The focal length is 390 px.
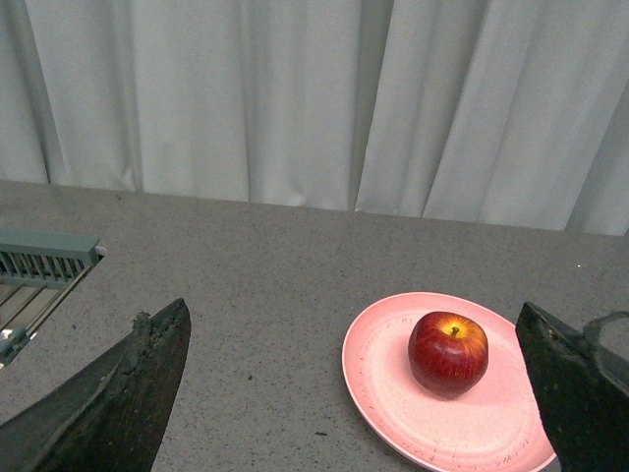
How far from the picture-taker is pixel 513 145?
64.8 cm

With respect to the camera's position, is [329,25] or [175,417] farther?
[329,25]

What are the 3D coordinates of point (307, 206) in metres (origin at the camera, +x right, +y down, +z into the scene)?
(-0.012, -0.068, 0.742)

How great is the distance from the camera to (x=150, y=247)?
60.6cm

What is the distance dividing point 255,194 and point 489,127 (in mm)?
421

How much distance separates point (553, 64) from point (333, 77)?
0.329 m

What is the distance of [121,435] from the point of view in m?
0.071

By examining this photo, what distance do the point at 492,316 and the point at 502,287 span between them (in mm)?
117

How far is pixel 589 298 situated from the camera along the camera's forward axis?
0.569 m

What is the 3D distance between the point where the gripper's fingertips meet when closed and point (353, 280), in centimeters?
46.8

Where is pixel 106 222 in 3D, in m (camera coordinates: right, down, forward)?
(-0.349, -0.033, 0.657)

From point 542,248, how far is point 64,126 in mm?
865

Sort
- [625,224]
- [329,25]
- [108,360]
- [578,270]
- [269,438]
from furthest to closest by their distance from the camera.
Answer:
[625,224] → [578,270] → [329,25] → [269,438] → [108,360]

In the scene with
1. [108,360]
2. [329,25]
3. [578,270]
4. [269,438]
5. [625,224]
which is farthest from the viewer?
[625,224]

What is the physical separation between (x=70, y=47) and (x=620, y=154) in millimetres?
921

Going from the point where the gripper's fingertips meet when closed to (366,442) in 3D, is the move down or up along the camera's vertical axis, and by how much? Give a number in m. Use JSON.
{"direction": "down", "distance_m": 0.169}

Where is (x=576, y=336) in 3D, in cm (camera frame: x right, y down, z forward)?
(5.6, 2.0, 8.2)

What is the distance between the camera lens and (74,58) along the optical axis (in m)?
0.626

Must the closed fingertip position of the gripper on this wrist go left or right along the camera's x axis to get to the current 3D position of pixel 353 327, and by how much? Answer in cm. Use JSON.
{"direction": "right", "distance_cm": 3.5}

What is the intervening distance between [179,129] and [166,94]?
59mm

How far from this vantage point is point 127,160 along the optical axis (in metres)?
0.739

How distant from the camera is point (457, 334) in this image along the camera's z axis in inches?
14.91

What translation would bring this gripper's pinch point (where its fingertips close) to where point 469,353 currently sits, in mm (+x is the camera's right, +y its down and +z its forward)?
(135, 85, 263)

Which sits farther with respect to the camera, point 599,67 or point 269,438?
point 599,67

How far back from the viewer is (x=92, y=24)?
0.602m

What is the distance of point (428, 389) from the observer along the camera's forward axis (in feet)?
1.292

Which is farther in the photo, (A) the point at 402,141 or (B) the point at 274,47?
(A) the point at 402,141
